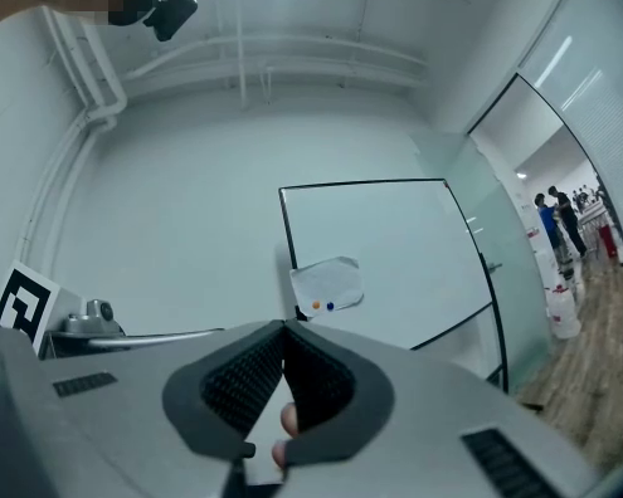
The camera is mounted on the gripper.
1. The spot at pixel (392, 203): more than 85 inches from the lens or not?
no
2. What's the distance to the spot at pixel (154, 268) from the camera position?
0.934 metres
